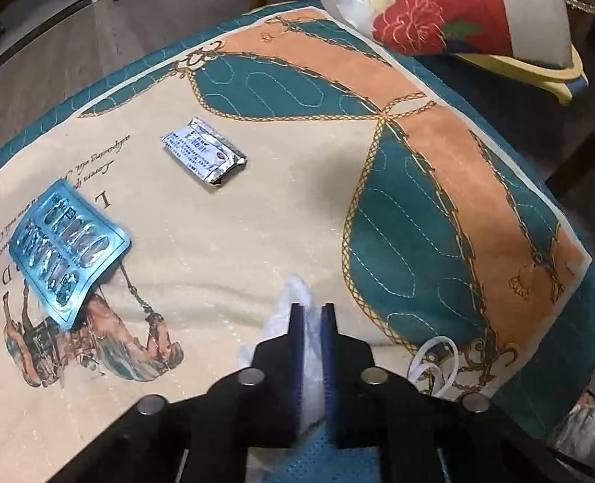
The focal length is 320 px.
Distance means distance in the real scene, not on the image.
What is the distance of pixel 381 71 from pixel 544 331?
21.1 centimetres

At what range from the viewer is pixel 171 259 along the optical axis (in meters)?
0.165

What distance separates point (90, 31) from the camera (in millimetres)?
762

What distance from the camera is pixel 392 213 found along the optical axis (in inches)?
6.69

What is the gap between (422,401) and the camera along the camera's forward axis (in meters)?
0.069

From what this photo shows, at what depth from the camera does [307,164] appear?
18.5 centimetres

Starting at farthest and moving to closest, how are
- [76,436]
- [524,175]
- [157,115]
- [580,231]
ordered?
[580,231] > [157,115] > [524,175] > [76,436]

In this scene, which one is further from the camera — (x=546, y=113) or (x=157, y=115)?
(x=546, y=113)

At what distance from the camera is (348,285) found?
0.503ft

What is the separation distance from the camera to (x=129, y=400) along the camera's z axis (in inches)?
5.24

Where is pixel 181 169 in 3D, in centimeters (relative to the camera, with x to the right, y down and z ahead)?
(-7.3, -4.5, 18.9)

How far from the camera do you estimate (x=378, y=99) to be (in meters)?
0.203

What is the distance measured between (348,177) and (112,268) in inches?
5.77

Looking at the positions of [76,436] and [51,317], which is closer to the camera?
[76,436]

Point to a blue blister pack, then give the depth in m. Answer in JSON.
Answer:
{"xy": [66, 251], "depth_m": 0.159}

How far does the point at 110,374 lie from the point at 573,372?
0.840 ft

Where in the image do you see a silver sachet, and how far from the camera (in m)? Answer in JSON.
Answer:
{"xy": [205, 152], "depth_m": 0.182}

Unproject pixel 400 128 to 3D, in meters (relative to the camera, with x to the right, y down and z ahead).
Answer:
(0.067, -0.073, 0.193)

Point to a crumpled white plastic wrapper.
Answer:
[282,314]

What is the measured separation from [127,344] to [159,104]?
17.3 centimetres

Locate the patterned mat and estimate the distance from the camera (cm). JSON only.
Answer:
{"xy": [223, 231], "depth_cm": 17.0}
